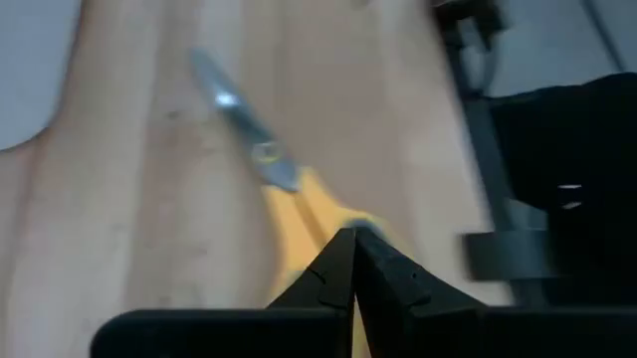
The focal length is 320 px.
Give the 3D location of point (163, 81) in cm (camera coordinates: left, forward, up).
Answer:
(8.4, 17.1, 5.4)

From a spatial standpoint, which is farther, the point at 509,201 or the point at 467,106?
the point at 467,106

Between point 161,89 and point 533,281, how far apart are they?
0.222m

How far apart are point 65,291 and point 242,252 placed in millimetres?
70

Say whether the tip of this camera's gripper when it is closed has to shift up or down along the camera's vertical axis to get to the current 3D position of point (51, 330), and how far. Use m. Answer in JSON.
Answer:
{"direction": "down", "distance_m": 0.037}

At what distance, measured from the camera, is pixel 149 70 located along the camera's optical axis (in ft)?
0.563

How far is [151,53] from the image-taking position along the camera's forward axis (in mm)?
176

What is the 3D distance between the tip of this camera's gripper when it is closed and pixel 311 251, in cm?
3.8

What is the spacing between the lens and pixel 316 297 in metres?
0.061

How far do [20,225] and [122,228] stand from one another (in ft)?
0.127

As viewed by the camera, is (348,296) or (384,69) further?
(384,69)

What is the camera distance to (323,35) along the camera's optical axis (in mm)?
209

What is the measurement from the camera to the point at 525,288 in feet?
0.548

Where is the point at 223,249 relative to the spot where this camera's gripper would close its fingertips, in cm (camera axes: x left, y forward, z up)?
(5.4, 3.5, -1.1)

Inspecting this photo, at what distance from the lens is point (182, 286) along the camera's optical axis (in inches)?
5.34

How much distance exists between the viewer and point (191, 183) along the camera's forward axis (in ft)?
0.503

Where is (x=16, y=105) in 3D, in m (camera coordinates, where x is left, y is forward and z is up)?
(0.138, 0.144, 0.034)

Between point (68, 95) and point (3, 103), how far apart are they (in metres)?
0.024

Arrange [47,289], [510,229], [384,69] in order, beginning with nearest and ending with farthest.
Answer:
[47,289]
[510,229]
[384,69]

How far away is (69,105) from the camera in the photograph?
0.508 feet

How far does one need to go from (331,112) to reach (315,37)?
0.188 feet

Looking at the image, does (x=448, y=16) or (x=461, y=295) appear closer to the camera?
(x=461, y=295)

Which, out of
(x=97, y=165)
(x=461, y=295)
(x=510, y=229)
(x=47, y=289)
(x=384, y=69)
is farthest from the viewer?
(x=384, y=69)

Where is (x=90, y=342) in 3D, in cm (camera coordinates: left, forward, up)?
(8.8, 12.2, -6.1)

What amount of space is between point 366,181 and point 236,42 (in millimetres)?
113

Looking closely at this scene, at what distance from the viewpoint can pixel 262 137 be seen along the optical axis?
0.168m

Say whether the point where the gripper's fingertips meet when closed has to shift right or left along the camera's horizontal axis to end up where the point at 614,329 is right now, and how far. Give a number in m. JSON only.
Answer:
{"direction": "right", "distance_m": 0.022}
